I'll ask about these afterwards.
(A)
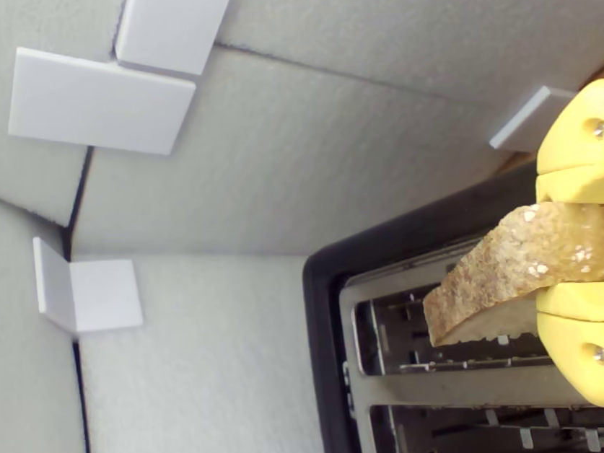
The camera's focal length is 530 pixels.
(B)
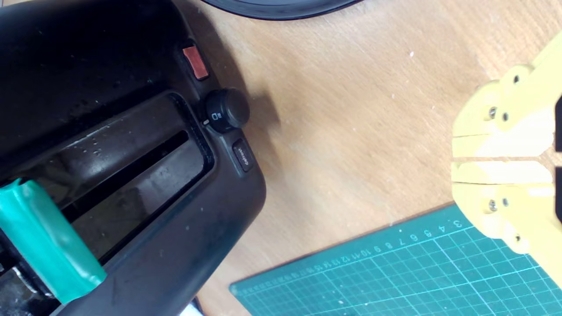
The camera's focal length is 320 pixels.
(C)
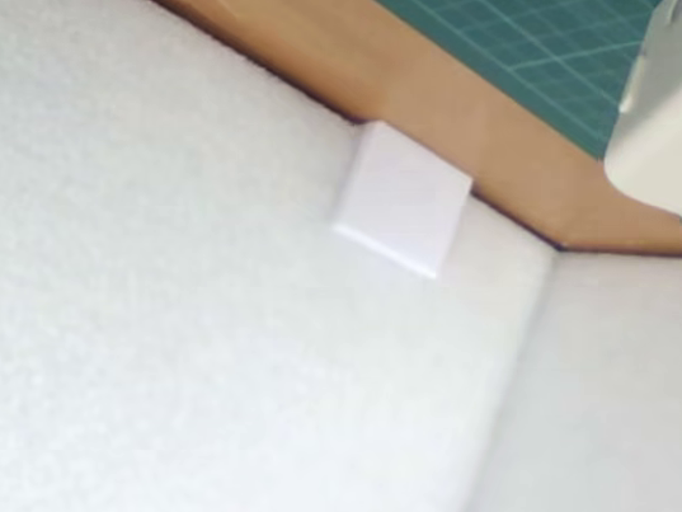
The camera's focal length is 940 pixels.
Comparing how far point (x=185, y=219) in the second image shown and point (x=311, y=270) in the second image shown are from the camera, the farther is point (x=311, y=270) in the second image shown.
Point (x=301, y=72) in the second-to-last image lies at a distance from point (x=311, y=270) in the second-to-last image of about 24.9 cm.
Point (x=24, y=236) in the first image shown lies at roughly 45.5 cm from the camera.
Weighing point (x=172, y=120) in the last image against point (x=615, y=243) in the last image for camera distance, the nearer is point (x=172, y=120) in the last image.
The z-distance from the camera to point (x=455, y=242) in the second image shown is 30.0 cm.
